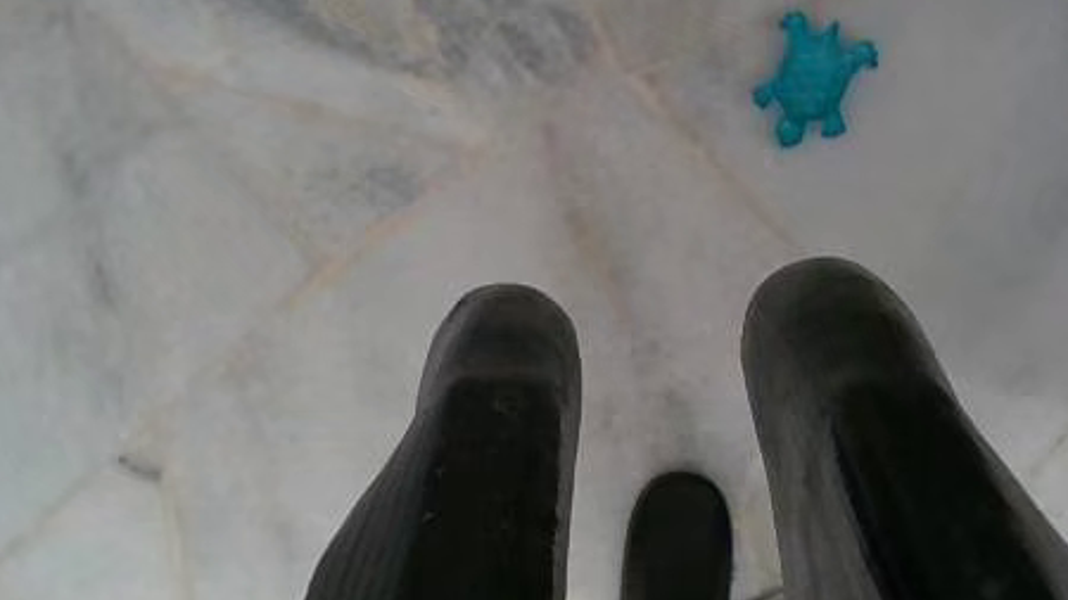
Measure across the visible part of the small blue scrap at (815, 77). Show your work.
True span ≈ 9.0 cm
Endpoints: (791, 144), (836, 22)
Apparent span = √((836 − 791)² + (144 − 22)²) = 130 px
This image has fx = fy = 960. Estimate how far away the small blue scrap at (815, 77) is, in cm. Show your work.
Depth = focal length × true span ÷ apparent span = 960 × 9.0 ÷ 130 = 66.5 cm
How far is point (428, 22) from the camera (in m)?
0.673
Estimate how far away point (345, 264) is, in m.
0.659
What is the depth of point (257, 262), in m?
0.661
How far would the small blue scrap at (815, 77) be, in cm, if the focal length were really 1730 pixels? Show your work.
Depth = focal length × true span ÷ apparent span = 1730 × 9.0 ÷ 130 = 119.8 cm
